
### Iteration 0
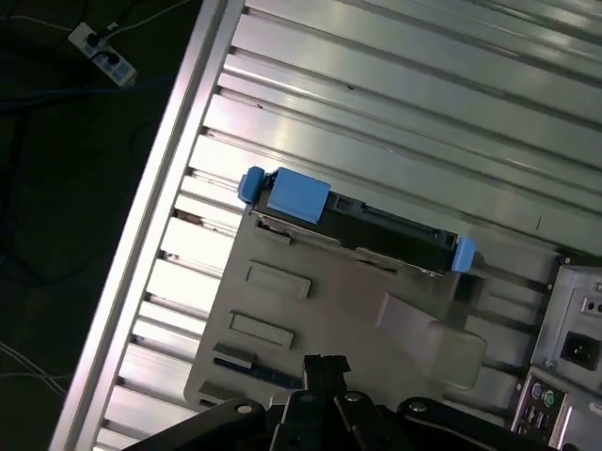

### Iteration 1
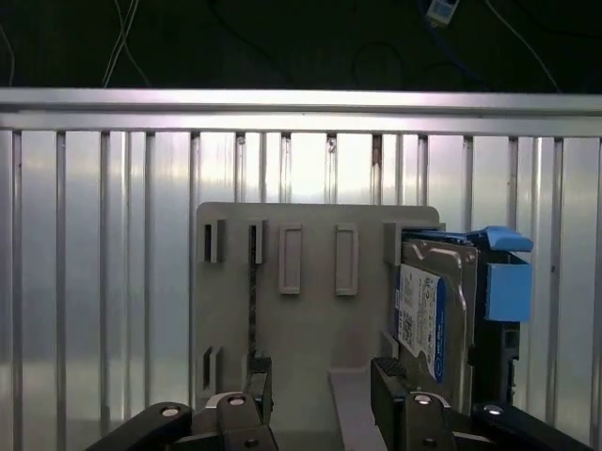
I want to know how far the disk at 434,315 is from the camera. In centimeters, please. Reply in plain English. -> It's about 21.7 cm away.
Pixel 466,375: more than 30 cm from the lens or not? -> no
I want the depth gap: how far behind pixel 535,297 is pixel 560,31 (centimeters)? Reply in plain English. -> My estimate is 81.7 cm.
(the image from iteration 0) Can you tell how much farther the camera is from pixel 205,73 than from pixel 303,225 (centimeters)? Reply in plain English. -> Just about 16.0 cm.
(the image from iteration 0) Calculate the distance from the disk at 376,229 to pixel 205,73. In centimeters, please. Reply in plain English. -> About 24.7 cm apart.
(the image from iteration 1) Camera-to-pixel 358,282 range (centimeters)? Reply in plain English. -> It's 31.8 cm away.
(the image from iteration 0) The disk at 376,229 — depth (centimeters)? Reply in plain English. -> About 18.4 cm.
